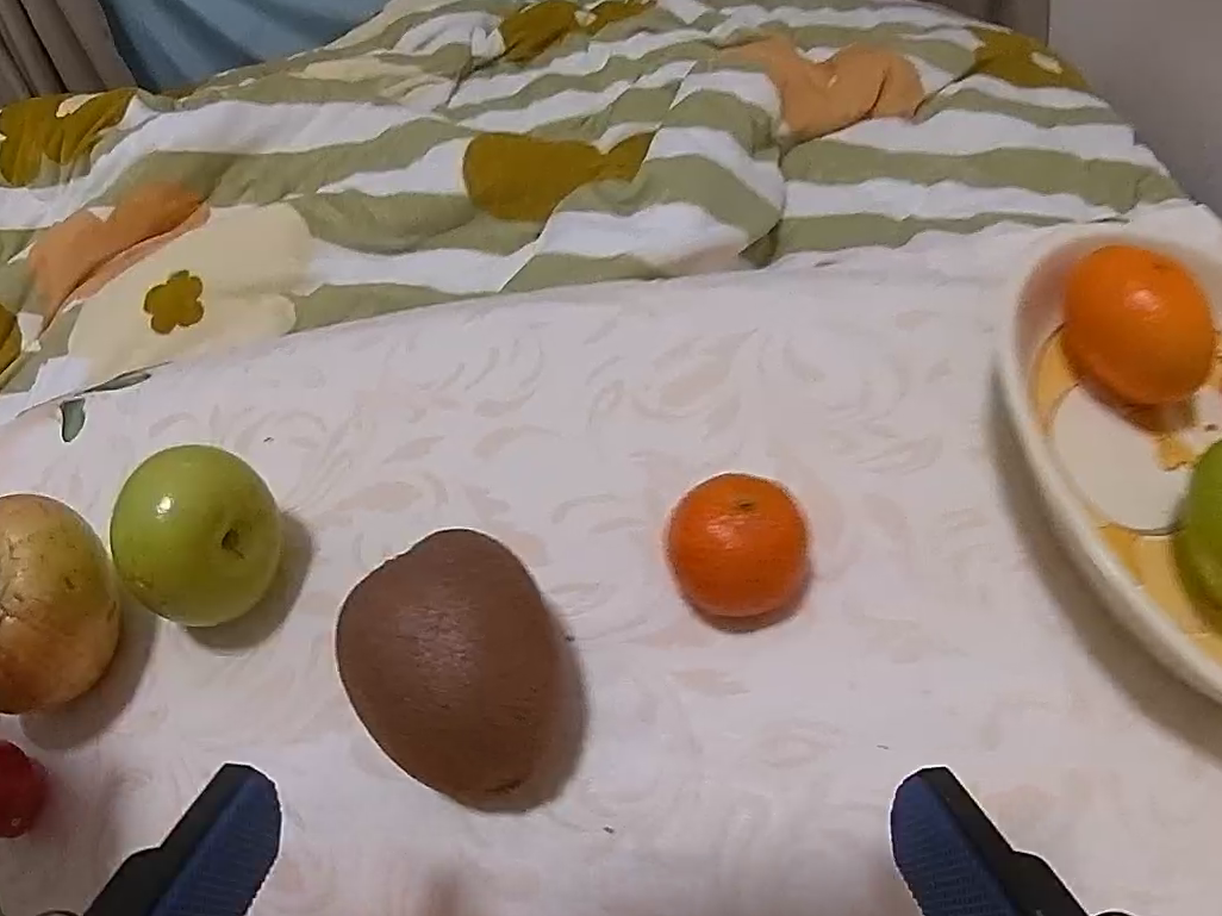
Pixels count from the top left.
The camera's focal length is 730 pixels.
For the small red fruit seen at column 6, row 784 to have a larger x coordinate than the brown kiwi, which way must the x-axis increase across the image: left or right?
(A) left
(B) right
A

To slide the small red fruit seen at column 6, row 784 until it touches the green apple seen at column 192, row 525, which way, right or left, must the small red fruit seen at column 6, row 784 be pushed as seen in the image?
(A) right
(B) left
A

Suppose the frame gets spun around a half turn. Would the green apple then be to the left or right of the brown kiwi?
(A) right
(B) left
A

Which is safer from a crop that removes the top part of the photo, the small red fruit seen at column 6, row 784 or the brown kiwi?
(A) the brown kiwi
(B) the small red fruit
B

